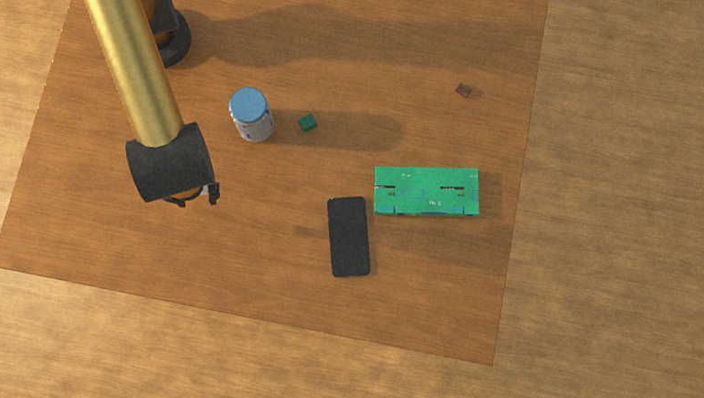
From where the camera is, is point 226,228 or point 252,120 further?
point 226,228

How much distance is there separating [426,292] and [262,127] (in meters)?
0.46

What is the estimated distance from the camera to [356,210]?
4.767 ft

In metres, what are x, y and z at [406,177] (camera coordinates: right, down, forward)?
(0.108, -0.042, 1.453)

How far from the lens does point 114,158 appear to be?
148.0cm

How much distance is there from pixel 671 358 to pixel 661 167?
597 millimetres

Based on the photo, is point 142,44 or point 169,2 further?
point 169,2

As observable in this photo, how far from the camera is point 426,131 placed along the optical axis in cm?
149.8

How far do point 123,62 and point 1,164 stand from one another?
144.1 cm

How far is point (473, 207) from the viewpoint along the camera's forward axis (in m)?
1.44

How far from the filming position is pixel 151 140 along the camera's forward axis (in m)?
1.09

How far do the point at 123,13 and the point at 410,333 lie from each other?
2.558 ft

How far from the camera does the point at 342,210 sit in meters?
1.45

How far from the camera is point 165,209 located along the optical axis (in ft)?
4.78

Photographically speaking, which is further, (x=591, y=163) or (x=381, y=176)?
(x=591, y=163)

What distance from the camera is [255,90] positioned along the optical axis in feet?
4.51

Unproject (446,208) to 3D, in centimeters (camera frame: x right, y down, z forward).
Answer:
(18.8, 1.9, 144.0)
